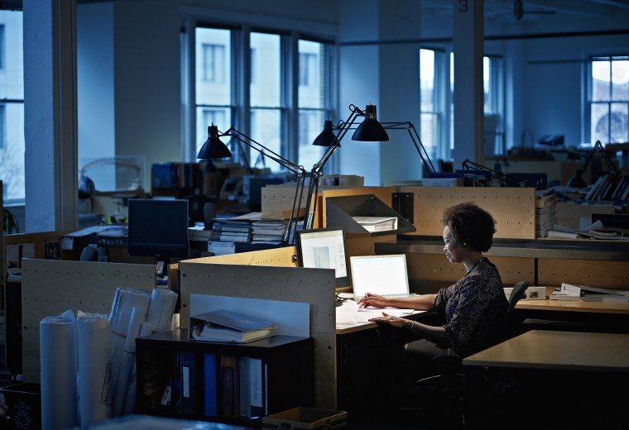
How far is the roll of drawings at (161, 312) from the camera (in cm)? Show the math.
Endpoints: (166, 288), (156, 330)
Actual size: about 18.8 cm
Apparent size = sqrt((166 - 156)^2 + (330 - 288)^2) = 43 px
Focal length: about 880 px
Distance from the camera = focal length * actual size / apparent size = 880 * 18.8 / 43 = 384.7 cm
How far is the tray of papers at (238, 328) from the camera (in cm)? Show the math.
Endpoints: (190, 323), (276, 328)
Actual size: about 35.6 cm
Apparent size = sqrt((276 - 190)^2 + (328 - 323)^2) = 86 px
Distance from the camera = focal length * actual size / apparent size = 880 * 35.6 / 86 = 364.3 cm
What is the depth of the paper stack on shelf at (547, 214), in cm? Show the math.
Endpoints: (545, 190), (545, 237)
Actual size: about 27.7 cm
Apparent size = 237 - 190 = 47 px
Distance from the camera = focal length * actual size / apparent size = 880 * 27.7 / 47 = 518.6 cm
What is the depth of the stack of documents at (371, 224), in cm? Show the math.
Endpoints: (352, 218), (397, 219)
Actual size: about 25.2 cm
Apparent size = sqrt((397 - 352)^2 + (219 - 218)^2) = 45 px
Distance from the camera = focal length * actual size / apparent size = 880 * 25.2 / 45 = 492.8 cm
